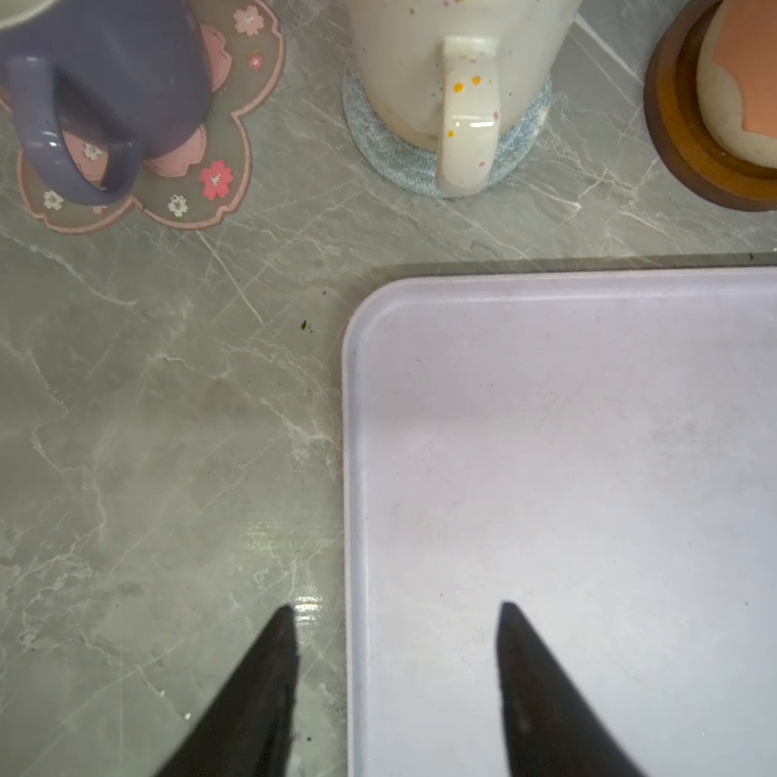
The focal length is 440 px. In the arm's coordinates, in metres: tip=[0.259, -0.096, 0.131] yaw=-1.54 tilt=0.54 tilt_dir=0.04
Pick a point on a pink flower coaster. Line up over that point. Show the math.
Pink flower coaster: at (194, 182)
Going straight down, the gripper lands at: (394, 514)
Offset right in the image ≈ -0.101 m
Offset up in the image ≈ 0.155 m
Image right, in the arm's axes = (cos(yaw), sin(yaw)) = (cos(-1.54), sin(-1.54)) = (0.031, -1.000)
Image up, in the arm's axes = (-sin(yaw), cos(yaw)) = (1.000, 0.031)
Move = offset right * image right + offset up * image up = -0.101 * (0.031, -1.000) + 0.155 * (1.000, 0.031) = (0.152, 0.106) m
New position = tip + move = (0.259, -0.096) + (0.152, 0.106) = (0.411, 0.010) m
Distance to move = sqrt(0.152^2 + 0.106^2) = 0.185 m
Lined up before moving (within 0.02 m)? 0.185 >= 0.02, so no
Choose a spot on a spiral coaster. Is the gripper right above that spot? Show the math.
Spiral coaster: at (524, 141)
Going straight down, the gripper lands at: (394, 514)
Offset right in the image ≈ 0.065 m
Offset up in the image ≈ 0.173 m
Image right, in the arm's axes = (cos(yaw), sin(yaw)) = (cos(-1.54), sin(-1.54)) = (0.031, -1.000)
Image up, in the arm's axes = (-sin(yaw), cos(yaw)) = (1.000, 0.031)
Move = offset right * image right + offset up * image up = 0.065 * (0.031, -1.000) + 0.173 * (1.000, 0.031) = (0.175, -0.060) m
New position = tip + move = (0.259, -0.096) + (0.175, -0.060) = (0.434, -0.156) m
Distance to move = sqrt(0.175^2 + (-0.060)^2) = 0.185 m
Lined up (within 0.02 m)? 0.185 >= 0.02, so no
